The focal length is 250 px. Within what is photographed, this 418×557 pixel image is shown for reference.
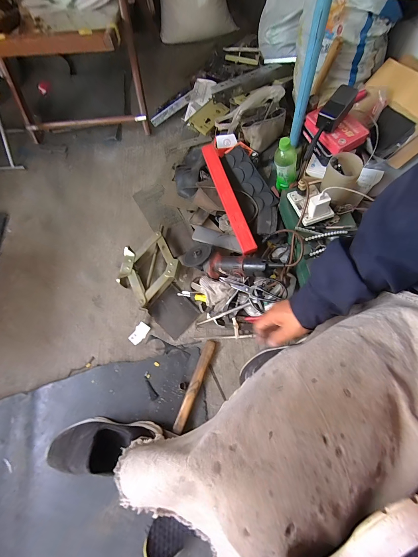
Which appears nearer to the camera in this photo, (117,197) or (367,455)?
(367,455)

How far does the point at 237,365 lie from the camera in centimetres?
67.1

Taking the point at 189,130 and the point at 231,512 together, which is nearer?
the point at 231,512

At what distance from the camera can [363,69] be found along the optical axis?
58.3 cm

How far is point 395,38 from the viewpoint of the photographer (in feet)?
1.81

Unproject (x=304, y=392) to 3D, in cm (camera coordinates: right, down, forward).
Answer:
(11.1, 12.7, 28.0)

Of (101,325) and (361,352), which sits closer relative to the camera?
(361,352)

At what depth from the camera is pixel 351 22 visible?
0.49 metres

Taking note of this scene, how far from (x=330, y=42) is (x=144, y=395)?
0.99m

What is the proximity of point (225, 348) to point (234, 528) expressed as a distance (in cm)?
45.0

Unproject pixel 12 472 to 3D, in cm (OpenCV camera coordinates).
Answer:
(-42.9, 42.7, 63.1)

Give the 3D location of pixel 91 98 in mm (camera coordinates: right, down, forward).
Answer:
(-489, -773, 1048)

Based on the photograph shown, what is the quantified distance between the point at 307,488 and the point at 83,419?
1.929 ft

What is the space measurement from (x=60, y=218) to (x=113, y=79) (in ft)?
2.09

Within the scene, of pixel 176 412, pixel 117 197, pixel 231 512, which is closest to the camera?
pixel 231 512

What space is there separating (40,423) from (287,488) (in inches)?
25.61

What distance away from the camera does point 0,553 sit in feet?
1.90

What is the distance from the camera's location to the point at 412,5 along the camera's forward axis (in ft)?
1.49

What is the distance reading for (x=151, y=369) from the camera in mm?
681

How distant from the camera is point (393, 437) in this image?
0.826 feet

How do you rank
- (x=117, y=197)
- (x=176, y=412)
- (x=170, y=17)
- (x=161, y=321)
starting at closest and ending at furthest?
1. (x=176, y=412)
2. (x=161, y=321)
3. (x=117, y=197)
4. (x=170, y=17)

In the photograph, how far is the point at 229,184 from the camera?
2.426 feet

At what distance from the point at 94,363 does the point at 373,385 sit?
0.66 m
